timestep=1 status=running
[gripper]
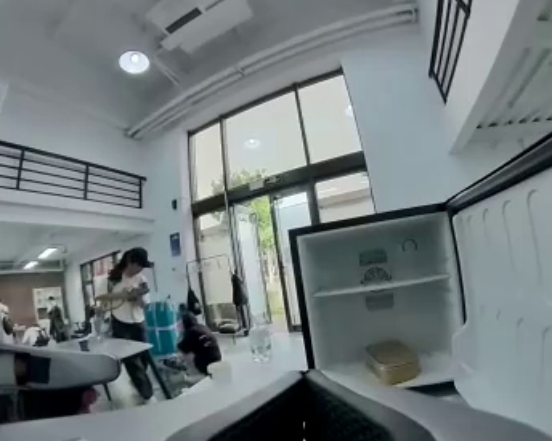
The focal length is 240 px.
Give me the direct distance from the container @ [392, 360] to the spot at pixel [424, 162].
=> Somewhere around 3.15 m.
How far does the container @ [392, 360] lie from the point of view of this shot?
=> About 0.50 m from the camera.
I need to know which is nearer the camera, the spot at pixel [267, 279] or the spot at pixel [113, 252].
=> The spot at pixel [267, 279] is closer.
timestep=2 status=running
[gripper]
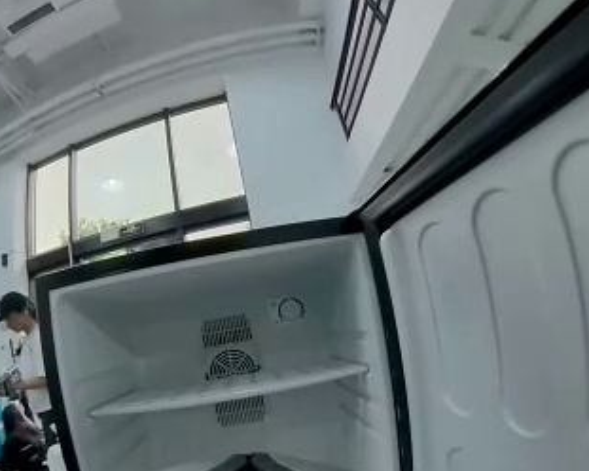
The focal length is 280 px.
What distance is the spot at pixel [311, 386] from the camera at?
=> The camera is 0.45 m from the spot at pixel [311, 386].
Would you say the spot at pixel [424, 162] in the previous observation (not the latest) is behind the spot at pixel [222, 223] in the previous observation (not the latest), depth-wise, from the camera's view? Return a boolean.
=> false
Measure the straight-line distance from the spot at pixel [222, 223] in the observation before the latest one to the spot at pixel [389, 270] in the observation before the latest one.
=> About 4.08 m apart.
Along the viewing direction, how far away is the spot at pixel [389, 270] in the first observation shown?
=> Somewhere near 0.69 m.
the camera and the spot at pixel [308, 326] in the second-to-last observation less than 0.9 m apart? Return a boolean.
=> true
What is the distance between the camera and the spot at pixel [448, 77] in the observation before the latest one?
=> Approximately 2.46 m.
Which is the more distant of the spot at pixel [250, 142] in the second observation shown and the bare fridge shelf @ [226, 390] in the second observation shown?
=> The farther one is the spot at pixel [250, 142] in the second observation shown.
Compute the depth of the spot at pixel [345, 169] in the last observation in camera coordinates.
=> I'd say 3.45 m.
